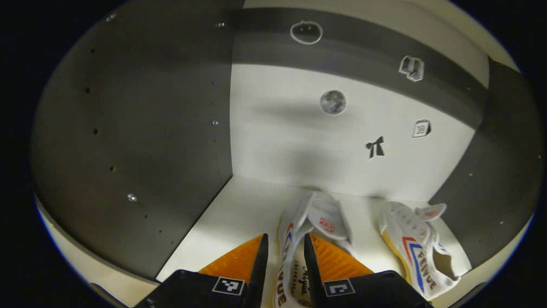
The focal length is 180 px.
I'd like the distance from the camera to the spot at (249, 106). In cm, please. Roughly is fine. Approximately 25 cm.
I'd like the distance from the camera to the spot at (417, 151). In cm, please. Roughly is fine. Approximately 22 cm.
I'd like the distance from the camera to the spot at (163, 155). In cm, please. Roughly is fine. Approximately 13 cm.
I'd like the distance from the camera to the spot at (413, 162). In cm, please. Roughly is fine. Approximately 23 cm.
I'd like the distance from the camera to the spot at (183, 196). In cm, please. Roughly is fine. Approximately 17 cm.
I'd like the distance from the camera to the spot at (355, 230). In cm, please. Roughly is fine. Approximately 22 cm.
